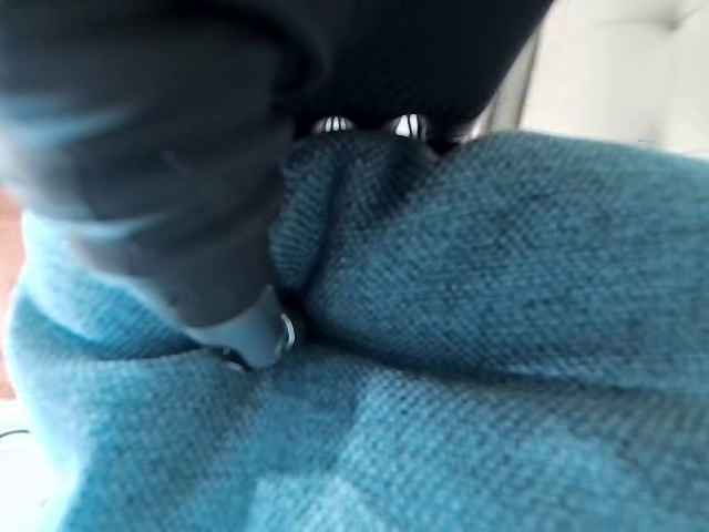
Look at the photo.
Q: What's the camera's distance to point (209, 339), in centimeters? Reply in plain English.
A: About 7 cm from the camera.
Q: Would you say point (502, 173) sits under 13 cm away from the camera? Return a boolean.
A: true
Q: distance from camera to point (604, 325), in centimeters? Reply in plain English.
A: The depth is 6 cm.
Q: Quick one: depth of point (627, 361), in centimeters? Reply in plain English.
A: Depth: 6 cm.
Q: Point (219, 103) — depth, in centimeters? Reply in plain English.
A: Close to 5 cm.
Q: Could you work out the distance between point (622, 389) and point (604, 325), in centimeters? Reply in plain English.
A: Around 1 cm, point to point.
